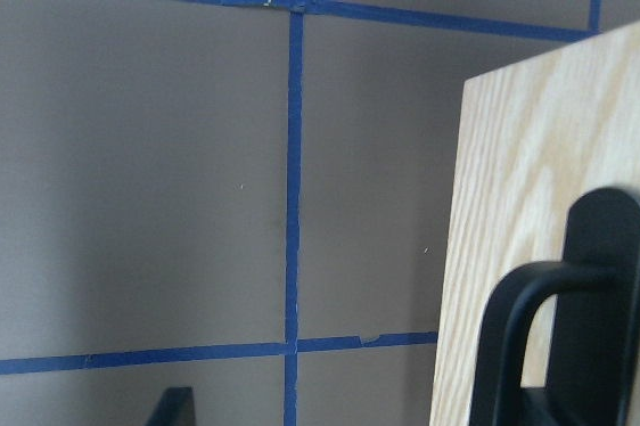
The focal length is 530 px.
Operator: how much do we shift the wrist sideways to center the fingers on the handle at (499, 399)
Report lengths in cm. Positive means left.
Robot: -3.6
Operator: How far from the camera would you say the handle at (499, 399) is? Report lengths in cm.
Robot: 13.5
Operator: on the wrist cam picture how far up or down is the handle at (499, 399) from where the fingers aim
Report lengths in cm. Use signs: + is down.
Robot: -1.1
